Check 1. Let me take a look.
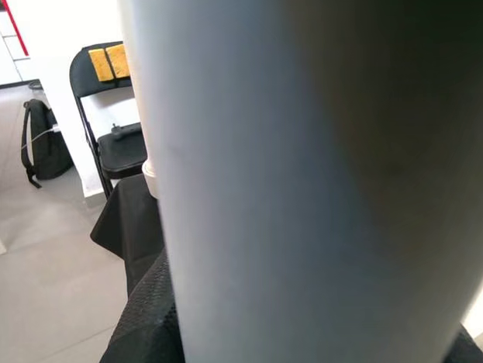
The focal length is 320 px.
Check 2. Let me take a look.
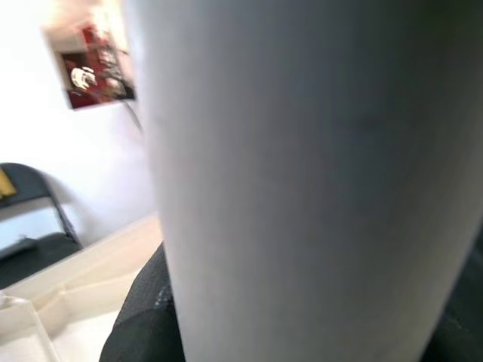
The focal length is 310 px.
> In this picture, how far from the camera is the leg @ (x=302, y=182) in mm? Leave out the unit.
49
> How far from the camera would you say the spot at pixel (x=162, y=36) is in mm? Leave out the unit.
49
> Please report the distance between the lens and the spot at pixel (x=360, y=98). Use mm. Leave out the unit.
45
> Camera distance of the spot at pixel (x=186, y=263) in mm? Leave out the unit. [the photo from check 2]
63
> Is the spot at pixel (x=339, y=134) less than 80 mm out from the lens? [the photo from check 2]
yes
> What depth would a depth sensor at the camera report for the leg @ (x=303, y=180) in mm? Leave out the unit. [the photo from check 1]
51
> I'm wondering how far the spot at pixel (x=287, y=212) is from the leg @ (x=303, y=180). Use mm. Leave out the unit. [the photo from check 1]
7
